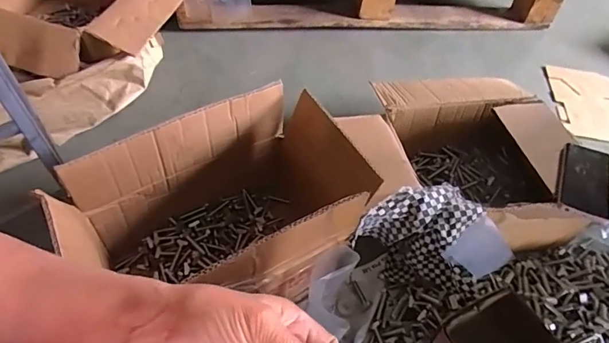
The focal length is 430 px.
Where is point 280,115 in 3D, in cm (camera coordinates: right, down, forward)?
(-4.0, -9.3, 70.9)

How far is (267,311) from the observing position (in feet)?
0.820

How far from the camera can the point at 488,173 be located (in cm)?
87.6

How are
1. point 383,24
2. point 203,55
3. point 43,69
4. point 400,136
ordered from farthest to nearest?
point 383,24
point 203,55
point 43,69
point 400,136

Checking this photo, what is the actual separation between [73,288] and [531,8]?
55.53 inches

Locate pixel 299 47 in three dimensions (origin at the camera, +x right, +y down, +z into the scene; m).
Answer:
(-0.015, -0.346, 1.197)

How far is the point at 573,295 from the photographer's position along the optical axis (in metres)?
0.705

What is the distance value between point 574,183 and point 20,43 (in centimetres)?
113.1

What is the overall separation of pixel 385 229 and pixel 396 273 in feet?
0.438

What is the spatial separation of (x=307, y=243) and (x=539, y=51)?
1055mm

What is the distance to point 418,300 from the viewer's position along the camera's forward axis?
723 mm

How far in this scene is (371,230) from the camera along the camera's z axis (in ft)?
2.286

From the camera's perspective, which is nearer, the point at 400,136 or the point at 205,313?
the point at 205,313

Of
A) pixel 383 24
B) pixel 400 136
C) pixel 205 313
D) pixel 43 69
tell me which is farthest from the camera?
pixel 383 24

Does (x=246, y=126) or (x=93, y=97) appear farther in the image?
(x=93, y=97)

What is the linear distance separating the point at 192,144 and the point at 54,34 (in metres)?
0.530

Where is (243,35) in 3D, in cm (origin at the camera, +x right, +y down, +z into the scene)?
(-17.4, -38.6, 122.3)

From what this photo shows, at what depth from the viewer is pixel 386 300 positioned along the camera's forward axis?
0.733 m

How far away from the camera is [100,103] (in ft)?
3.165

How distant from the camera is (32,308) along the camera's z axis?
0.259 m

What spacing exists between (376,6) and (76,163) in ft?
3.097

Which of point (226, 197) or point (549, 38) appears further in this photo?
point (549, 38)

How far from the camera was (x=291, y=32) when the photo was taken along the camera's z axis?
1.233 metres
